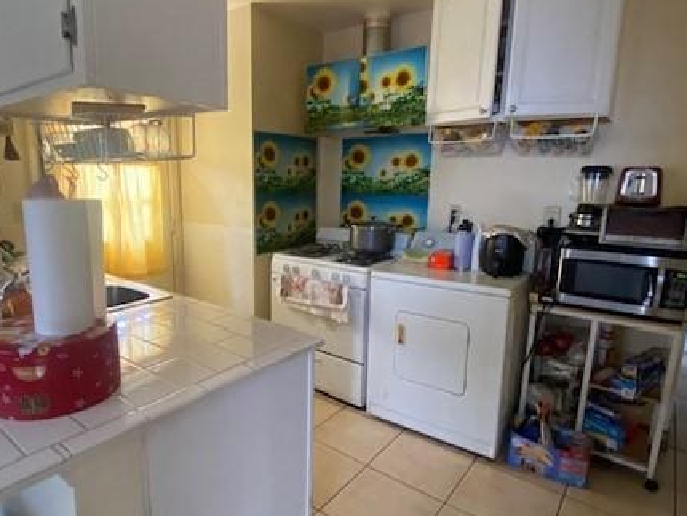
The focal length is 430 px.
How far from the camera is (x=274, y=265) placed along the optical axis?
2.81m

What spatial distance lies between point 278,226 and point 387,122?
0.99m

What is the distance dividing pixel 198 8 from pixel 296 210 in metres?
2.19

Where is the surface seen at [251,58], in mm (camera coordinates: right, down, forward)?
(-569, -1205, 2603)

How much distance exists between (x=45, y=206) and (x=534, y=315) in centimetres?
210

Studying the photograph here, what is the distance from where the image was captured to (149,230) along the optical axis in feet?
9.60

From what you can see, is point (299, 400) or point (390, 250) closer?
point (299, 400)

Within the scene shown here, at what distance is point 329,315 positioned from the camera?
2563 millimetres

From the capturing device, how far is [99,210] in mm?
1053

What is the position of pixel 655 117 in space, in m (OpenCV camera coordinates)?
(1.47, -0.67, 2.25)

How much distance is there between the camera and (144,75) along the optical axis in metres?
0.88

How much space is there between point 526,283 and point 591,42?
1119mm

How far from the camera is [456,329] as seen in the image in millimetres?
2219

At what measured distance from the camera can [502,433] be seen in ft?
7.51

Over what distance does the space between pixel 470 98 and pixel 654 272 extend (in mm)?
1136

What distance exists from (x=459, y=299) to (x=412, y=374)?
1.66ft

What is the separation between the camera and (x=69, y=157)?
1.27m

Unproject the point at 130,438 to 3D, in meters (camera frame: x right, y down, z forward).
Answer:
(-0.44, 0.37, 0.84)

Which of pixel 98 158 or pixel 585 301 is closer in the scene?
pixel 98 158

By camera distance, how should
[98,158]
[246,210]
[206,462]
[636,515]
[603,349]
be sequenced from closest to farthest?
[206,462] → [98,158] → [636,515] → [603,349] → [246,210]

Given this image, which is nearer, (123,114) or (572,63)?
(123,114)

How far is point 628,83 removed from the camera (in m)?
2.28

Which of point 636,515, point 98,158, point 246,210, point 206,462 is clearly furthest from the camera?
point 246,210
